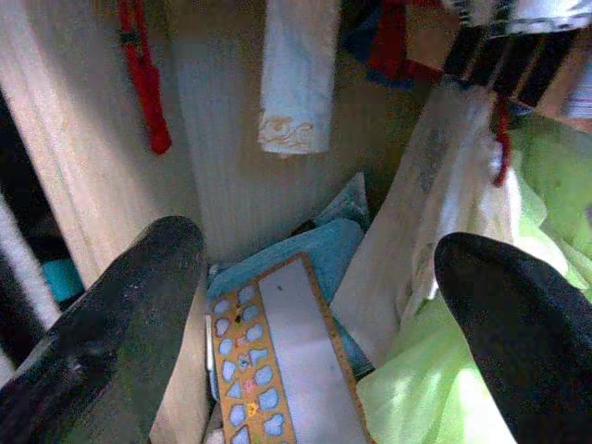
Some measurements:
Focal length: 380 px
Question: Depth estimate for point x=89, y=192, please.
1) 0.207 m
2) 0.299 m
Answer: 2)

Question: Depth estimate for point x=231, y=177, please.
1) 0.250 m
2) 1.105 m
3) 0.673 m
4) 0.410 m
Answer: 3)

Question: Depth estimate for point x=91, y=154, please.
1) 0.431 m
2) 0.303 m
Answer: 2)

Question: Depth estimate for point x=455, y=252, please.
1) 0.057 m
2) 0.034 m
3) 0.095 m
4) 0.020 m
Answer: 3)

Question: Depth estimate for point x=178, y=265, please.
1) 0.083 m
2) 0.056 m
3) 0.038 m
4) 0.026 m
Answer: 1)

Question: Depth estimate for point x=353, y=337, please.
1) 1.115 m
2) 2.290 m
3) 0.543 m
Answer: 3)

